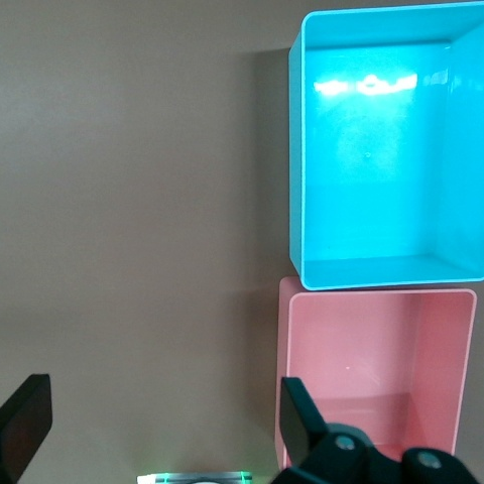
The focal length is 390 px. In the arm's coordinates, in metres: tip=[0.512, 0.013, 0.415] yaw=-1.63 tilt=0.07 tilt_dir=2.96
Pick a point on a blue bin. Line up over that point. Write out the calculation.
Blue bin: at (297, 182)
Going straight down, the gripper lands at: (186, 237)
Gap right in the picture ≈ 0.131 m
Gap up in the picture ≈ 0.075 m
Picture right, in the arm's axes = (cos(yaw), sin(yaw)) = (cos(-1.63), sin(-1.63)) = (-0.059, -0.998)
Picture up, in the arm's axes = (-sin(yaw), cos(yaw)) = (0.998, -0.059)
Move = gap right × picture right + gap up × picture up = 0.131 × (-0.059, -0.998) + 0.075 × (0.998, -0.059) = (0.067, -0.135) m
New position = tip + move = (0.512, 0.013) + (0.067, -0.135) = (0.579, -0.122) m
Length of the move = √(0.067² + (-0.135)²) = 0.151 m
Lined up to begin with (within 0.02 m)? 0.151 ≥ 0.02, so no
